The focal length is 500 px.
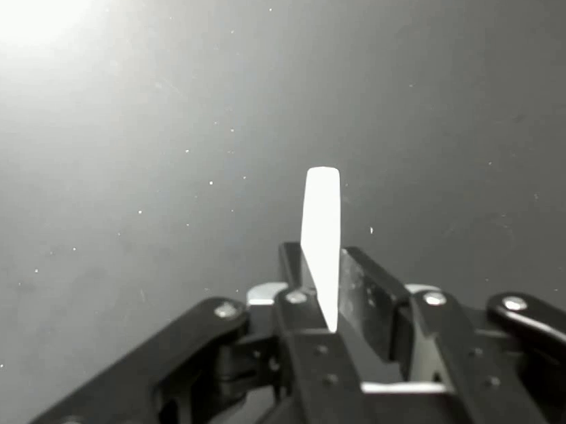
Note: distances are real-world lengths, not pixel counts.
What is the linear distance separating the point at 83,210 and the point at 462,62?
0.33 m

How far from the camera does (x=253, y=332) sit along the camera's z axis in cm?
12.2

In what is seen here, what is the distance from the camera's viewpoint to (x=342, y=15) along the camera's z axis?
0.43m

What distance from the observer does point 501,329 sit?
4.80 inches

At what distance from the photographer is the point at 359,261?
15.6cm

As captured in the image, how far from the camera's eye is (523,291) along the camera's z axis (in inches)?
15.63

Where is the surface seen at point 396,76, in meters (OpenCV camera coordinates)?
(0.092, -0.111, 0.421)

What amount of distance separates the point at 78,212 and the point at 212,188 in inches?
3.87

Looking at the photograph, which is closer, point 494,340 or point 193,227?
point 494,340

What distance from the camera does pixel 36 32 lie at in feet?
1.22

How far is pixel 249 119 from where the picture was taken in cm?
38.8

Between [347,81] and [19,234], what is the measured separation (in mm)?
277

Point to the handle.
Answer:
(323, 212)

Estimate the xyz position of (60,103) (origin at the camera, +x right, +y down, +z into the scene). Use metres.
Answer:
(-0.167, -0.082, 0.363)

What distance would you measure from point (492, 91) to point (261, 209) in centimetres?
22.3

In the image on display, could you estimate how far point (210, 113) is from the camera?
0.38 metres

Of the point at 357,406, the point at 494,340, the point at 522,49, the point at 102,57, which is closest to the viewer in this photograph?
the point at 357,406

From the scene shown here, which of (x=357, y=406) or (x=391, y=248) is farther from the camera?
(x=391, y=248)
